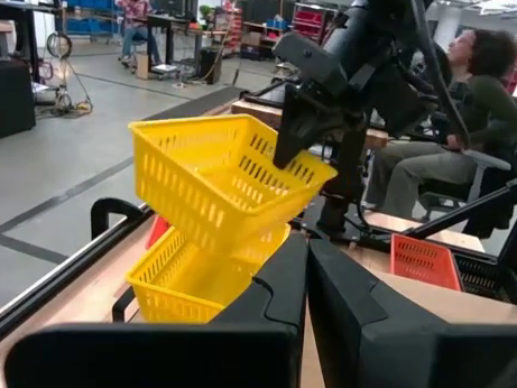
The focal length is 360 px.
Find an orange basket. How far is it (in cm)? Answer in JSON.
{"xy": [422, 259], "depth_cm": 72.5}
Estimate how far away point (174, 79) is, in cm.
582.8
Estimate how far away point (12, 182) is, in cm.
250.4
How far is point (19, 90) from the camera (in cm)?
312.0
